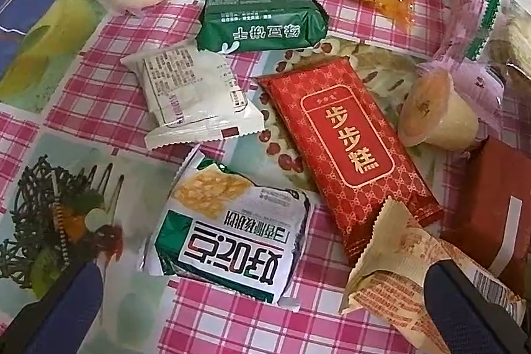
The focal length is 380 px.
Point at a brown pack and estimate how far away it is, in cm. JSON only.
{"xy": [501, 205], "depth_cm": 16.7}
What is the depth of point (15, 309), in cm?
16.9
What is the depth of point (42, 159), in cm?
21.1
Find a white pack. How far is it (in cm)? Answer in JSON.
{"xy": [190, 94], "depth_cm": 20.5}
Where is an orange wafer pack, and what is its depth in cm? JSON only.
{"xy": [399, 280], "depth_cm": 14.2}
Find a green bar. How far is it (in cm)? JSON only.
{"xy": [262, 22], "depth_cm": 21.2}
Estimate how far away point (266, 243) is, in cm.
16.2
